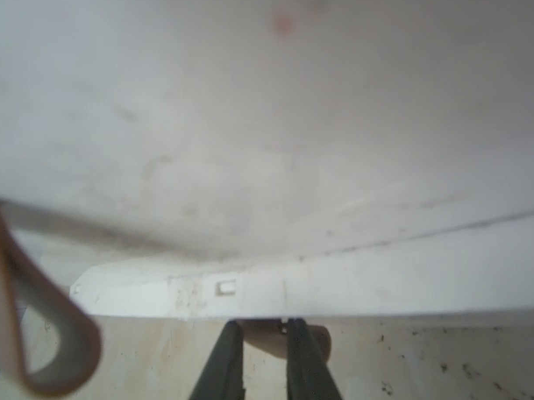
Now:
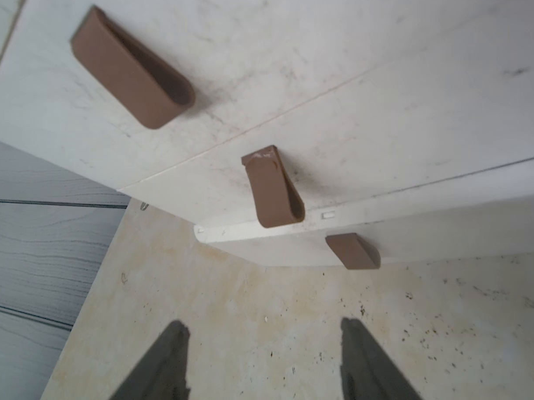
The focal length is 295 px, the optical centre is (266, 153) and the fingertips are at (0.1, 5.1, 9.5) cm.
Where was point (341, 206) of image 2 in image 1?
[246, 272]
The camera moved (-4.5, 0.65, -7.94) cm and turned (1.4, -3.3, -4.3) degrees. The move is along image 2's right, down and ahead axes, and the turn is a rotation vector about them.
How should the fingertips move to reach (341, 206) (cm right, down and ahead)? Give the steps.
In image 1: (246, 272)
Lens distortion: small
With the camera's turn undone = (246, 272) rotated by (-1.4, 3.3, 4.3) degrees = (254, 279)
Parallax in x = 254 - 341 = -87 px
Pixels from centre = 254 - 266 = -12 px
Depth = (focal length * move right - pixels from centre * move ahead) / parallax = (295 * (-4.5) - (-12) * (-7.94)) / (-87) = (-1327.5 - 95.28) / (-87) = -1422.78 / (-87) = 16.4 cm
Right of the camera ~ 4.2 cm
Down from the camera ~ 2.7 cm
From the fingertips = (right, down, depth) - fingertips = (4.2, 2.7, 16.4) - (0.1, 5.1, 9.5) = (4.1, -2.4, 6.9) cm
Is that point where the fingertips would close? no
